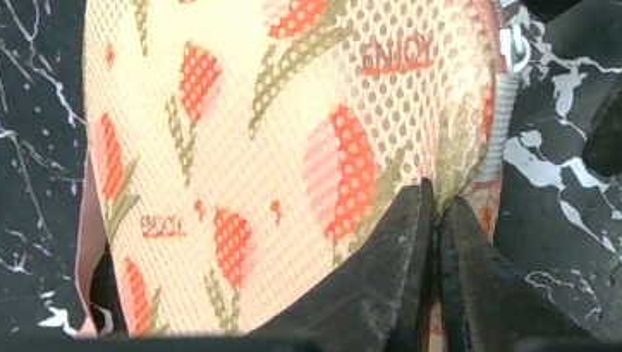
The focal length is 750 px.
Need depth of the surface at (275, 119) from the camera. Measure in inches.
7.0 inches.
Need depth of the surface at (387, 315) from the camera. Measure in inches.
3.4 inches.
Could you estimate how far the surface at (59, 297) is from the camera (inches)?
13.5 inches.
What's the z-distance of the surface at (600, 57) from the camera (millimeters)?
271 millimeters.
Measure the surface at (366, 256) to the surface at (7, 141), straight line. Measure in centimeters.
27.8 centimeters.
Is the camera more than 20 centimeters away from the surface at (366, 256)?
No.
